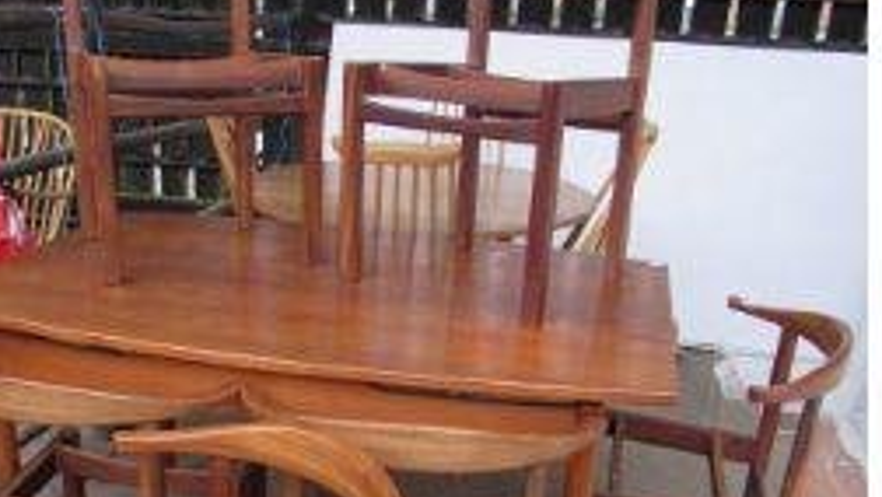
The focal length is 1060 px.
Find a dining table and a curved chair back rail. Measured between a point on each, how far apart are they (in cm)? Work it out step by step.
Dining table: pixel (337, 334), depth ≈ 175.4 cm
Curved chair back rail: pixel (428, 425), depth ≈ 160.3 cm
Offset across the image ≈ 20.3 cm
Depth offset = 175.4 - 160.3 = 15.1 cm
Distance = sqrt(offset across the image^2 + depth offset^2) = sqrt(20.3^2 + 15.1^2) = 25.3 cm
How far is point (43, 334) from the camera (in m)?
1.774
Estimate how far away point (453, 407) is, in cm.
165.2
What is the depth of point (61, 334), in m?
1.751
